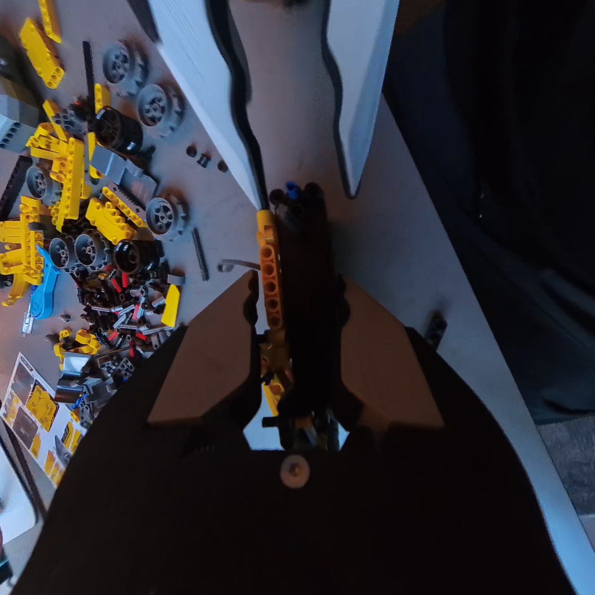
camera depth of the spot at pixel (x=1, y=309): 12.7 inches
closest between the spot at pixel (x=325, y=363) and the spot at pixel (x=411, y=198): the spot at pixel (x=325, y=363)
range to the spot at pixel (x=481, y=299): 8.9 inches
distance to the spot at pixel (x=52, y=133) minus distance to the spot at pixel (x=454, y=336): 3.7 inches
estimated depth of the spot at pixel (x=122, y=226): 8.8 inches
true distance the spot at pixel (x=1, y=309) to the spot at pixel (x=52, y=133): 9.3 inches
